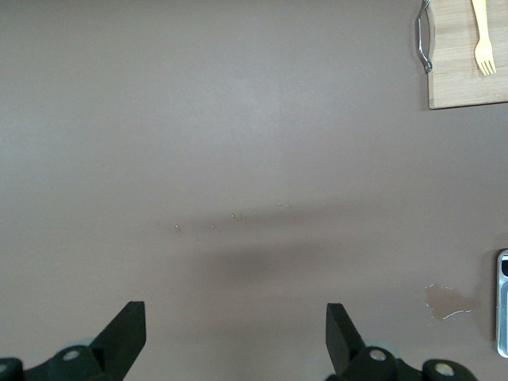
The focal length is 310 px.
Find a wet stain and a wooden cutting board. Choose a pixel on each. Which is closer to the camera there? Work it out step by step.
Wet stain: pixel (447, 302), depth ≈ 56.1 cm
Wooden cutting board: pixel (457, 83), depth ≈ 50.4 cm
Depths: 50.4 < 56.1
Closer: wooden cutting board
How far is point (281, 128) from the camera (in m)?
0.525
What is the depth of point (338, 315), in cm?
13.7
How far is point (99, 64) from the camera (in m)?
0.517
